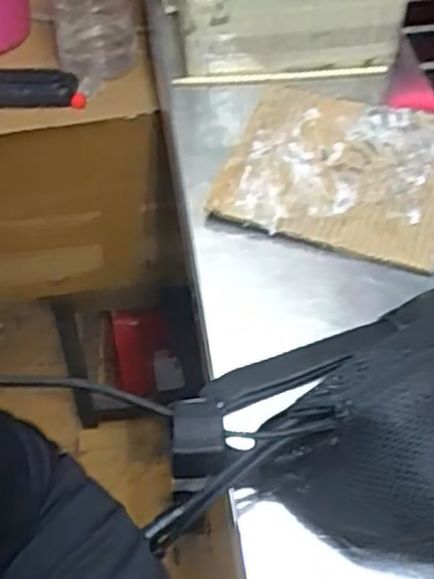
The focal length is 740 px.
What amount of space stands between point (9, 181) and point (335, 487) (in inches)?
23.37

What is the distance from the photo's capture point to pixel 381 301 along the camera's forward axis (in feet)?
1.764

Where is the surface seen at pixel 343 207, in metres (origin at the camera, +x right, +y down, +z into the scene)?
(0.097, -0.062, 0.597)

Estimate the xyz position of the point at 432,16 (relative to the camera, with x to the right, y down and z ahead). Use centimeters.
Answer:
(22.5, -28.5, 83.3)

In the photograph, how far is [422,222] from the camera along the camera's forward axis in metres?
0.586

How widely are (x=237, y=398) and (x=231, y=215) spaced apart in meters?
0.168

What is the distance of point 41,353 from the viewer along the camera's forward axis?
4.897ft

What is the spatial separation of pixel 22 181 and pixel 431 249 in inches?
19.35

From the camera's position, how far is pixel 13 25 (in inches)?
37.26

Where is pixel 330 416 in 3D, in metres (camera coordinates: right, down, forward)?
(0.061, 0.070, 0.403)

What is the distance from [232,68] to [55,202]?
0.299m

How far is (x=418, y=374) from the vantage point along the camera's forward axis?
399mm

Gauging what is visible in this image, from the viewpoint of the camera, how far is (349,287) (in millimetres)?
549

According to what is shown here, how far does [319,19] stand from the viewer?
2.236 ft

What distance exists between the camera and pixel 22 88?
819 millimetres

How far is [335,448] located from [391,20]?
44.6 centimetres

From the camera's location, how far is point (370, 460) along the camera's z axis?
0.393 metres
